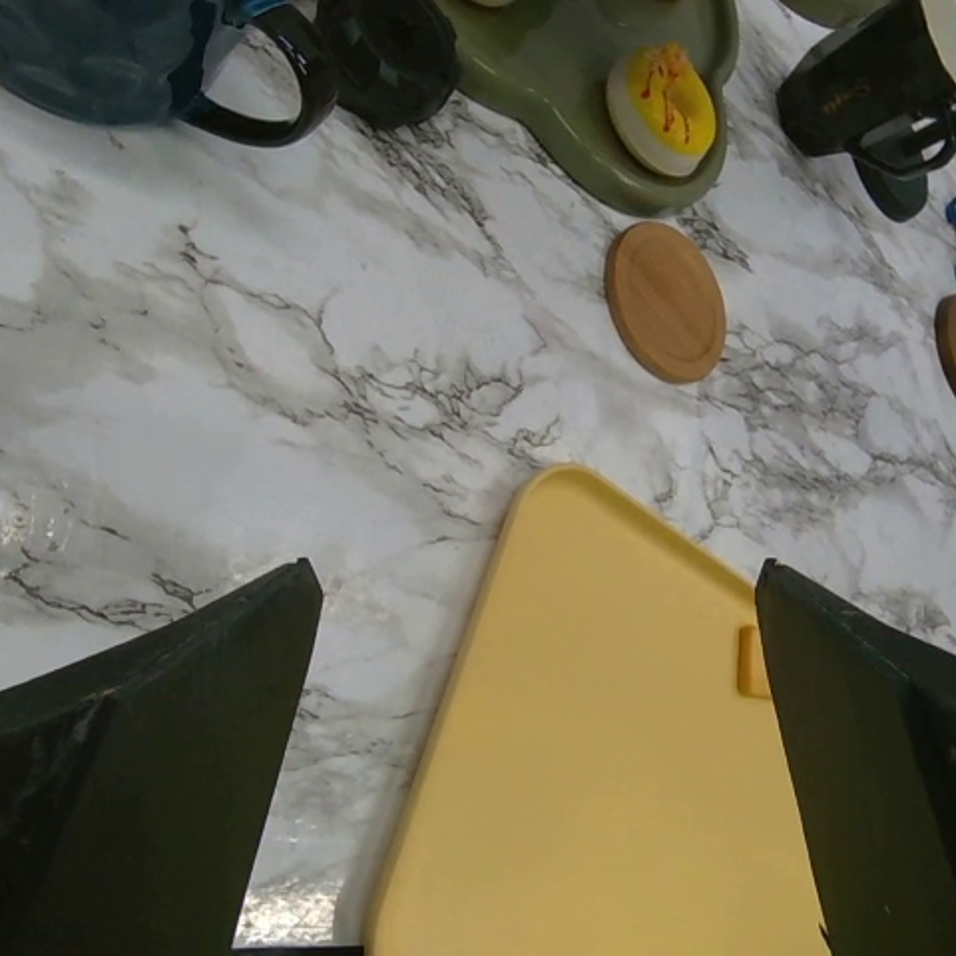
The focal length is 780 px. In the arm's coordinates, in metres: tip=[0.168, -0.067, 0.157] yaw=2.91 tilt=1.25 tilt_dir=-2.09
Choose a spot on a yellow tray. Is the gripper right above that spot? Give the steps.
Yellow tray: at (600, 807)
Where the gripper would land: (262, 634)
Error right in the image ~ 0.151 m
Error up in the image ~ -0.066 m
Image right, in the arm's axes = (cos(yaw), sin(yaw)) = (cos(2.91), sin(2.91)) = (-0.973, 0.230)
Image up, in the arm's axes = (-sin(yaw), cos(yaw)) = (-0.230, -0.973)
Move = error right * image right + error up * image up = 0.151 * (-0.973, 0.230) + (-0.066) * (-0.230, -0.973) = (-0.132, 0.099) m
Goal = tip + move = (0.168, -0.067) + (-0.132, 0.099) = (0.036, 0.032) m
Distance to move = sqrt((-0.132)**2 + 0.099**2) = 0.165 m
Lined up (within 0.02 m)? 0.165 >= 0.02, so no
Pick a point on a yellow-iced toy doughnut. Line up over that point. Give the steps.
Yellow-iced toy doughnut: at (658, 98)
Where the gripper would land: (262, 634)
Error right in the image ~ 0.164 m
Error up in the image ~ 0.281 m
Image right, in the arm's axes = (cos(yaw), sin(yaw)) = (cos(2.91), sin(2.91)) = (-0.973, 0.230)
Image up, in the arm's axes = (-sin(yaw), cos(yaw)) = (-0.230, -0.973)
Move = error right * image right + error up * image up = 0.164 * (-0.973, 0.230) + 0.281 * (-0.230, -0.973) = (-0.224, -0.236) m
Goal = tip + move = (0.168, -0.067) + (-0.224, -0.236) = (-0.056, -0.303) m
Distance to move = sqrt((-0.224)**2 + (-0.236)**2) = 0.325 m
Lined up already (within 0.02 m)? 0.325 >= 0.02, so no
